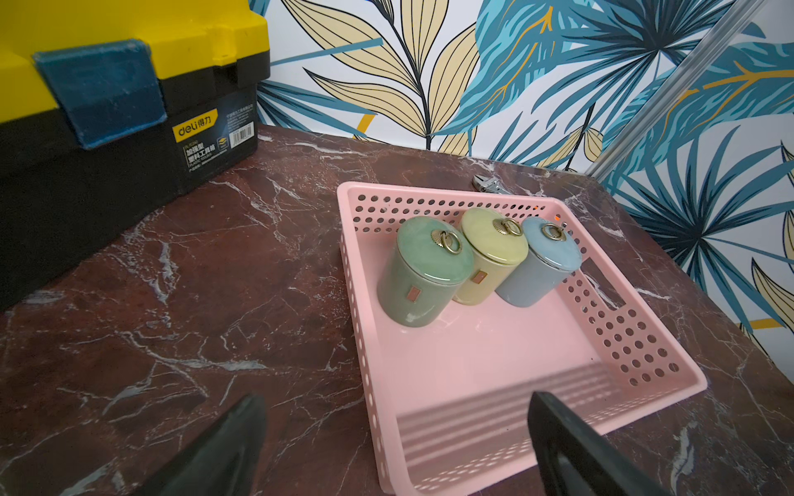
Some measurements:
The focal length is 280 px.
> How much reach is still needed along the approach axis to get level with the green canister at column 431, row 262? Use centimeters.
~15.4 cm
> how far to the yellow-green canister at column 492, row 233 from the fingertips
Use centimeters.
~23.5 cm
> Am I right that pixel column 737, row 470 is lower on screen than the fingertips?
yes
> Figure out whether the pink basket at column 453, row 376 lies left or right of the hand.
right
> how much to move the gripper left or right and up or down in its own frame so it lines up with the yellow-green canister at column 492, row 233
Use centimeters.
right by 10.2 cm, down by 3.4 cm
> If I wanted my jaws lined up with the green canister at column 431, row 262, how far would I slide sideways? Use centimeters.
right by 3.2 cm
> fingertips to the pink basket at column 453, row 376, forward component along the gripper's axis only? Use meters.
~0.137 m
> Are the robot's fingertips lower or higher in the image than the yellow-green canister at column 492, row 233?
lower
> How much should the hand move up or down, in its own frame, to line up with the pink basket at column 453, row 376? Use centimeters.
down by 15.3 cm
